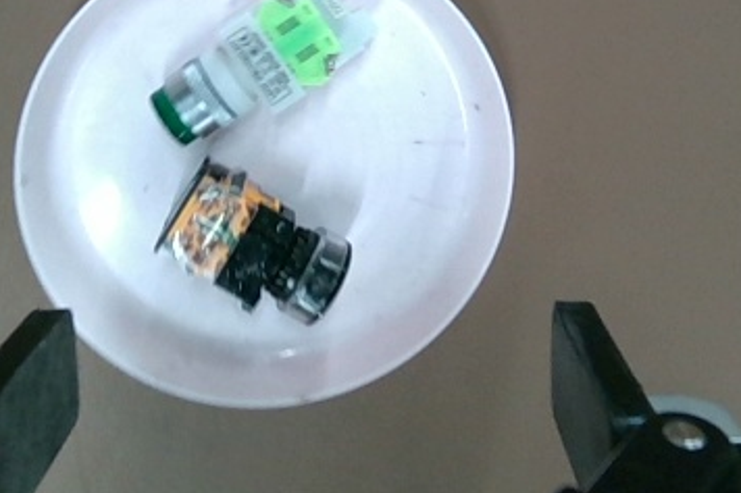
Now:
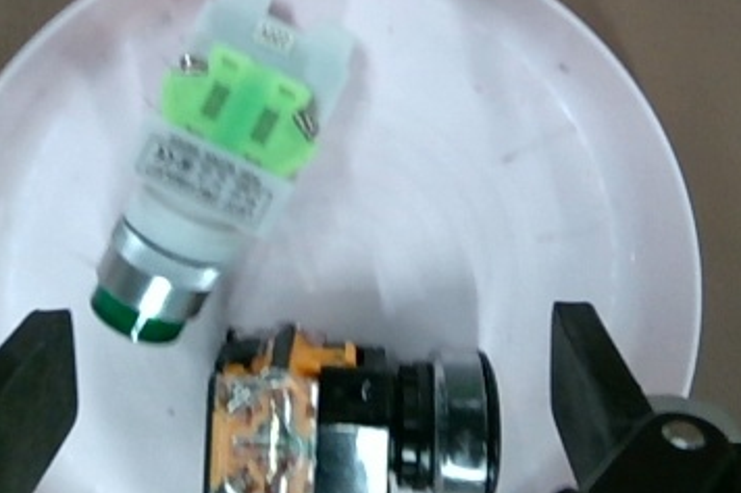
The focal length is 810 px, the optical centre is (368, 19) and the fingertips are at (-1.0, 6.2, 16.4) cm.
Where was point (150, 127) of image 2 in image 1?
[246, 22]
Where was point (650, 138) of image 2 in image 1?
[504, 173]
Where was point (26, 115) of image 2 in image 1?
out of view
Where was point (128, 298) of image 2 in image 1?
[176, 104]
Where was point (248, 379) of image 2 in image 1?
[219, 187]
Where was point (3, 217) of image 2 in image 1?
[113, 22]
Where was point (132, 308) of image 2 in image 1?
[176, 111]
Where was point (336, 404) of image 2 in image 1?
[260, 226]
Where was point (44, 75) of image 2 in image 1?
out of view
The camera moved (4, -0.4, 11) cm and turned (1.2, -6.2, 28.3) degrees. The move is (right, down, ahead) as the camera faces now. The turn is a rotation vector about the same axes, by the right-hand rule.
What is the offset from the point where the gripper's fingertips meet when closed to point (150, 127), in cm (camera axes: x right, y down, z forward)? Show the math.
In image 1: (246, 22)
Lens distortion: small
Without the rotation = (246, 22) rotated by (-1.2, 6.2, -28.3) degrees = (351, 74)
Shift in x = 351 - 150 = 201 px
Pixels from centre = 351 - 368 = -17 px
Depth = (focal length × move right - pixels from centre × move ahead) / shift = (810 × 4 - (-17) × 11) / 201 = (3240 - (-187)) / 201 = 3427 / 201 = 17.0 cm
Right of the camera = (x - centre x) × depth / focal length = (150 - 368) × 17.0 / 810 = -4.6 cm
Down from the camera = (y - centre y) × depth / focal length = (127 - 19) × 17.0 / 810 = 2.3 cm
From the fingertips = (right, down, depth) - fingertips = (-4.6, 2.3, 17.0) - (-1.0, 6.2, 16.4) = (-3.6, -3.9, 0.6) cm
Between the fingers? no
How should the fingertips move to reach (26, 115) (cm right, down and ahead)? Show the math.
In image 1: out of view, so can't triangulate
Estimated depth ≈ 19.0 cm
Right of the camera = (x - centre x) × depth / focal length = (26 - 368) × 19.0 / 810 = -8.0 cm
Down from the camera = (y - centre y) × depth / focal length = (115 - 19) × 19.0 / 810 = 2.3 cm
From the fingertips = (right, down, depth) - fingertips = (-8.0, 2.3, 19.0) - (-1.0, 6.2, 16.4) = (-7.0, -3.9, 2.6) cm
Between the fingers? no
